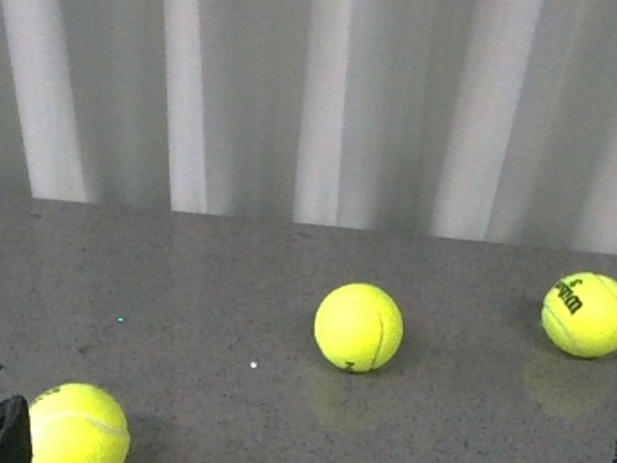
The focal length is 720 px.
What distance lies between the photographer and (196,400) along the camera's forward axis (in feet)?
1.643

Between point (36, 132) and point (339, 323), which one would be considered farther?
point (36, 132)

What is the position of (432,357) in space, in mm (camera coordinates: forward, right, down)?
(578, 98, 101)

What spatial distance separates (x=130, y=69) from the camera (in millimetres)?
708

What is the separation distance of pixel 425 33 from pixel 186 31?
223 millimetres

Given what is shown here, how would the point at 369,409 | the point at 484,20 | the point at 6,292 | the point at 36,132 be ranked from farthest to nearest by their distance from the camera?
the point at 36,132, the point at 484,20, the point at 6,292, the point at 369,409

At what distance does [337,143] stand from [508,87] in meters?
0.166

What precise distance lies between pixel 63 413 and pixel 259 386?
165mm

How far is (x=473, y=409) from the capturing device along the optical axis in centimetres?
52.6

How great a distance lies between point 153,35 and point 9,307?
29.1 centimetres

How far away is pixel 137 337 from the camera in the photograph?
56.1 centimetres

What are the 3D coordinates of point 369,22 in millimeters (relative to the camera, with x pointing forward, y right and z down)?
(667, 54, -188)

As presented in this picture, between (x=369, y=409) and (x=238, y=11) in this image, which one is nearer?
(x=369, y=409)

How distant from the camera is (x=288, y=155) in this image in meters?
0.738

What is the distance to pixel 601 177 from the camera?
74.0 cm

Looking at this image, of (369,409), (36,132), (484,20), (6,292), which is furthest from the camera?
(36,132)

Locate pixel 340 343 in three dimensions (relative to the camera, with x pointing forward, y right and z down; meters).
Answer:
(0.524, 0.023, 0.082)

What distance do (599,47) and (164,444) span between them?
523 mm

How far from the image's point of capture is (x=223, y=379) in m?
0.526

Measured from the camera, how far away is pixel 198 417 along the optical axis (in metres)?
0.488

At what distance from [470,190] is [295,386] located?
312 millimetres

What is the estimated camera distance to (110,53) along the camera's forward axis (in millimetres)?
700

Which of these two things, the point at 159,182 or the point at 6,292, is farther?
the point at 159,182
